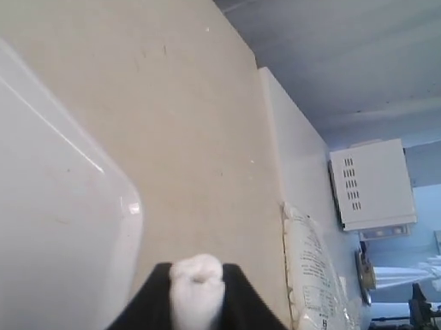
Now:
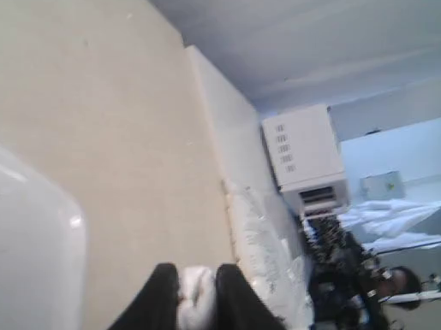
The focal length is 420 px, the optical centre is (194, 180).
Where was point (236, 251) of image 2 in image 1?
[290, 280]
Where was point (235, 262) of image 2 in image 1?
[289, 292]
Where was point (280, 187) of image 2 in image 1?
[344, 225]
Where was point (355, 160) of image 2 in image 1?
[429, 210]
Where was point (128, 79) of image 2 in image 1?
[199, 89]
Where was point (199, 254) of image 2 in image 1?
[251, 273]
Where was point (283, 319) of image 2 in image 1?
out of view
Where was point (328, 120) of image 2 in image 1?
[402, 160]
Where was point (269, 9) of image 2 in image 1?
[348, 38]
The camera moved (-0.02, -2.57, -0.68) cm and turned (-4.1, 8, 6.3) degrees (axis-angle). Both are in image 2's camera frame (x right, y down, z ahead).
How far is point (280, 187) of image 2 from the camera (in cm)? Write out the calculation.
Match in image 1: (344, 225)
Lens distortion: small
Without the rotation = (344, 225) rotated by (4.1, -8, -6.3) degrees = (282, 181)
Parallax in y = 181 - 187 = -6 px, too small to triangulate
Depth by eye: about 162.1 cm
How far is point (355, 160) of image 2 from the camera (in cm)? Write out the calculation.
Match in image 1: (429, 210)
Lens distortion: small
Without the rotation = (429, 210) rotated by (4.1, -8, -6.3) degrees = (357, 158)
Parallax in x = 357 - 355 = 2 px, too small to triangulate
Depth by eye: about 514.7 cm
